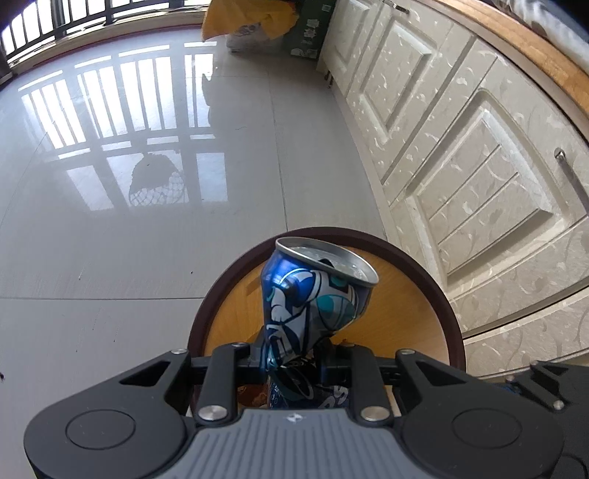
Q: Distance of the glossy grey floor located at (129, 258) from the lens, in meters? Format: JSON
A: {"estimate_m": 0.457}
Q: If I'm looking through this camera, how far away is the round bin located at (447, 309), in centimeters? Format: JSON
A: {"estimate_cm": 23.6}
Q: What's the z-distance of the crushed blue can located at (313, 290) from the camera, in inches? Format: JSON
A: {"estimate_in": 3.9}
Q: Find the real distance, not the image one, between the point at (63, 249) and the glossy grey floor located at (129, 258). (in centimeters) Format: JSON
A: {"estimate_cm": 17.9}
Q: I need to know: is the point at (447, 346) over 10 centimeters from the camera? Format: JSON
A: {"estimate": true}
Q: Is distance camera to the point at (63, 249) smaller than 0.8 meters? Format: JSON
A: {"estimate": true}
